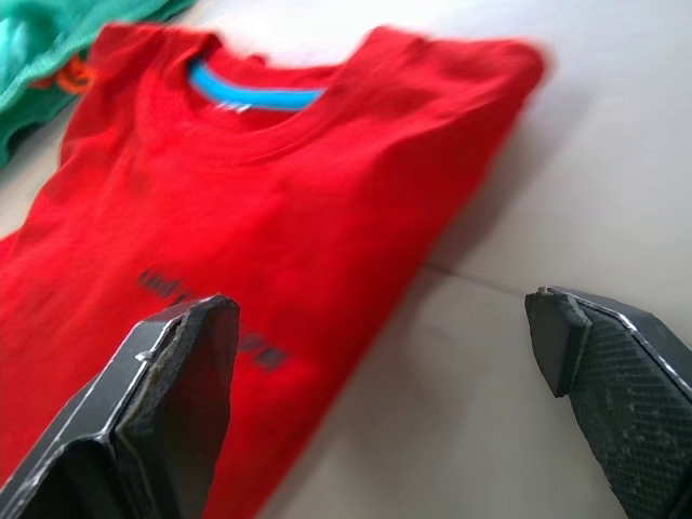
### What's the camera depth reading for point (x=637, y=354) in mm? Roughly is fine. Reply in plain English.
Measured from the camera, point (x=637, y=354) is 64 mm away.

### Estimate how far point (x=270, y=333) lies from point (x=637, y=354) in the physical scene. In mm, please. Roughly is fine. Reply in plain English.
Point (x=270, y=333) lies at a distance from point (x=637, y=354) of about 81 mm.

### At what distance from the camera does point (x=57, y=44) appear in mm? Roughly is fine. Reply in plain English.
The range from the camera to point (x=57, y=44) is 327 mm.

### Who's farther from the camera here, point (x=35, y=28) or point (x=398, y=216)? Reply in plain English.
Comparing point (x=398, y=216) and point (x=35, y=28), the more distant object is point (x=35, y=28).

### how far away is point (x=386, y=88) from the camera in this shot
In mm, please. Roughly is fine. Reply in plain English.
In this image, the depth of point (x=386, y=88) is roughly 130 mm.

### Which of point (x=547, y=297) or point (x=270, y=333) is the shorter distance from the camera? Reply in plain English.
Out of point (x=547, y=297) and point (x=270, y=333), closest to the camera is point (x=547, y=297).

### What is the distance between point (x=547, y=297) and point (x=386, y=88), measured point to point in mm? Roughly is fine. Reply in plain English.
distance from point (x=547, y=297) to point (x=386, y=88) is roughly 79 mm

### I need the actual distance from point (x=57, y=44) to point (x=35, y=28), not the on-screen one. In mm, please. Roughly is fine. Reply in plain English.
The direct distance between point (x=57, y=44) and point (x=35, y=28) works out to 44 mm.

